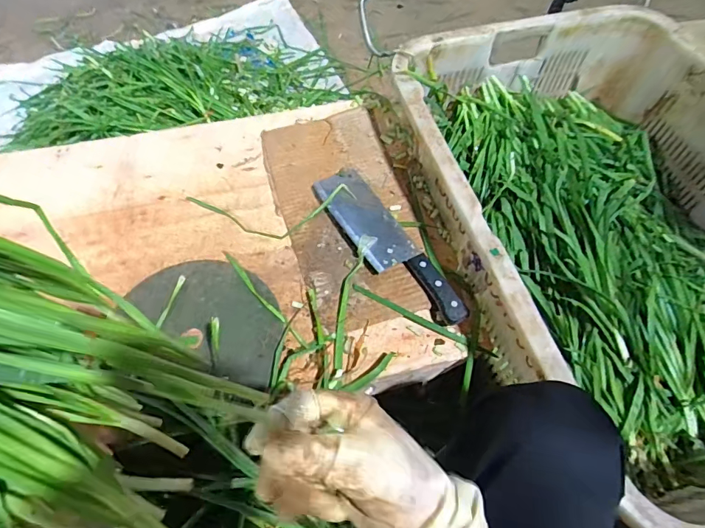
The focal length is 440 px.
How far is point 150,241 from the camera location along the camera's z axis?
586mm

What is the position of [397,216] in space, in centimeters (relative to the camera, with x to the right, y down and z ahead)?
(6.1, -6.5, 60.5)

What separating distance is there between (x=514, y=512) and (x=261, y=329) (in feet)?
1.047

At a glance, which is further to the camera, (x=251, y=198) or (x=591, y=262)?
(x=251, y=198)

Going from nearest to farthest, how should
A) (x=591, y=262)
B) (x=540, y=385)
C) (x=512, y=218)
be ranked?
(x=540, y=385) → (x=591, y=262) → (x=512, y=218)

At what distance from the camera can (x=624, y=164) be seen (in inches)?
26.61

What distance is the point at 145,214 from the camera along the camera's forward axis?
0.608m

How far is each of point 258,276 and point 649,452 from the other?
504mm

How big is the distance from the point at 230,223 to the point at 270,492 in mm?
416

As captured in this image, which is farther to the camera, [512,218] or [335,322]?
[512,218]

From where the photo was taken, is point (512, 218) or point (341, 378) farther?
point (512, 218)

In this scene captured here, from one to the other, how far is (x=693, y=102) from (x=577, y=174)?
230 millimetres

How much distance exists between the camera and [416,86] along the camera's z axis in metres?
0.594

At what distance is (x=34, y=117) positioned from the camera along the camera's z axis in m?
0.935

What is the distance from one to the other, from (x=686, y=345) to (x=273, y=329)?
0.528 meters

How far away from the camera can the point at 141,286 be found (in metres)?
0.552

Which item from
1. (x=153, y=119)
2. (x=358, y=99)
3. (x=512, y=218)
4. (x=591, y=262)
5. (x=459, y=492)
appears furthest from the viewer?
(x=153, y=119)

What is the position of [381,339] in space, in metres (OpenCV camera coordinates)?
(0.035, 0.090, 0.528)

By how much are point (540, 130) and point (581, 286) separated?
0.237 meters

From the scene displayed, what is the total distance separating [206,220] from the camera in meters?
0.604

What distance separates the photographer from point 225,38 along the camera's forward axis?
1097 millimetres

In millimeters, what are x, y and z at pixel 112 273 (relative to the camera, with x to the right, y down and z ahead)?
(-305, 13, 564)

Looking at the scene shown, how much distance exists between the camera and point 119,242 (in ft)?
1.919
